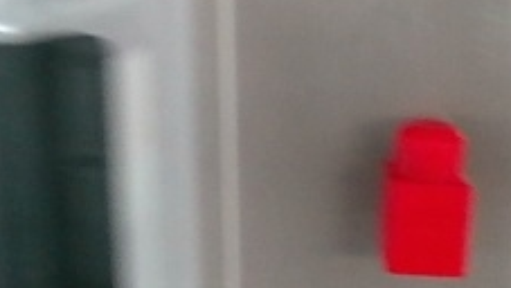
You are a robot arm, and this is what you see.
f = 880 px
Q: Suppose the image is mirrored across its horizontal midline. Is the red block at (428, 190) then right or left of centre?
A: Right.
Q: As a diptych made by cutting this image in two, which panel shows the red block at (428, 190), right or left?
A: Right.
